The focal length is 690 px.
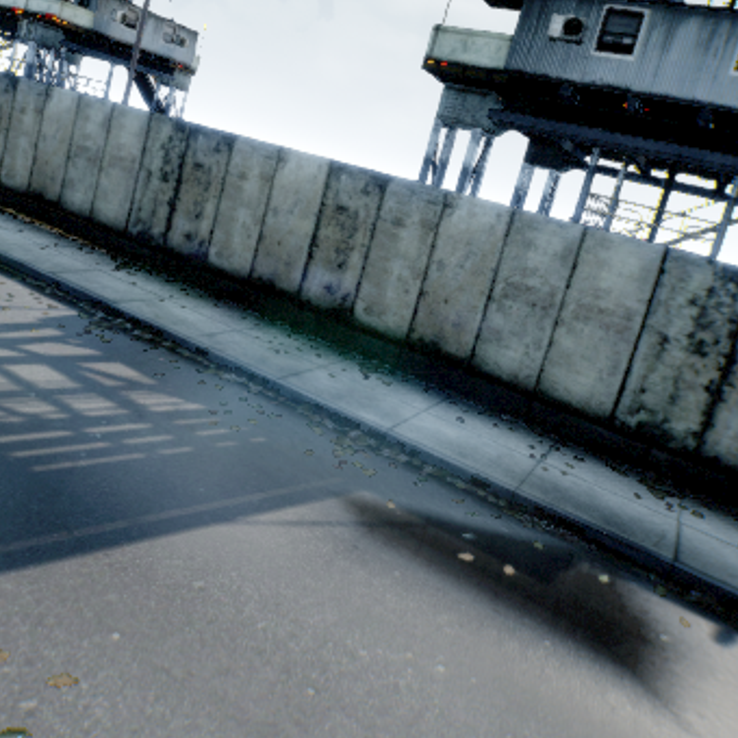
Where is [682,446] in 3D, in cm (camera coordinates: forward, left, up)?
(1125, -470, -105)

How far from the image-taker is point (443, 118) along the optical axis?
1693 cm

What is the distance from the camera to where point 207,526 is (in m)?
6.89

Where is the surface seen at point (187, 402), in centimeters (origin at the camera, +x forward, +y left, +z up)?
(947, 248, -40)

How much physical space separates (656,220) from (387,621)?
17.1 m

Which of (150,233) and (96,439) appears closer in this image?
(96,439)

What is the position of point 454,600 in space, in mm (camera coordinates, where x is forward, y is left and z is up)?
(7023, -767, -2076)

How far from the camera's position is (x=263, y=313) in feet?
46.1

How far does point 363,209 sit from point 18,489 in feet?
27.1

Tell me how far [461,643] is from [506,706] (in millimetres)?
654

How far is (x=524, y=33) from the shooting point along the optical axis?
14476 mm

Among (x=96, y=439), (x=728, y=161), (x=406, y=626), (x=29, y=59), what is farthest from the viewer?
(x=29, y=59)

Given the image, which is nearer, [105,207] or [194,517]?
[194,517]

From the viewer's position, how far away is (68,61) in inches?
1562

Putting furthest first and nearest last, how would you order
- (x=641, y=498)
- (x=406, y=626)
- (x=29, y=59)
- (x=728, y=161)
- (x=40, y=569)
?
1. (x=29, y=59)
2. (x=728, y=161)
3. (x=641, y=498)
4. (x=406, y=626)
5. (x=40, y=569)

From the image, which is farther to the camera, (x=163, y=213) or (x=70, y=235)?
(x=70, y=235)

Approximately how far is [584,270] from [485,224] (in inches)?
71.2

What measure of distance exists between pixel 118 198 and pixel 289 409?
836 centimetres

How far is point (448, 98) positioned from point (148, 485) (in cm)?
1315

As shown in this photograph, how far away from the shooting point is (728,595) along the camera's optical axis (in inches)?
335

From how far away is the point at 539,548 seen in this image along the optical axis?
854 centimetres

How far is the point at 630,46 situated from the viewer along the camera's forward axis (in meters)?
13.8

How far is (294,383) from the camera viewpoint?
1082 centimetres
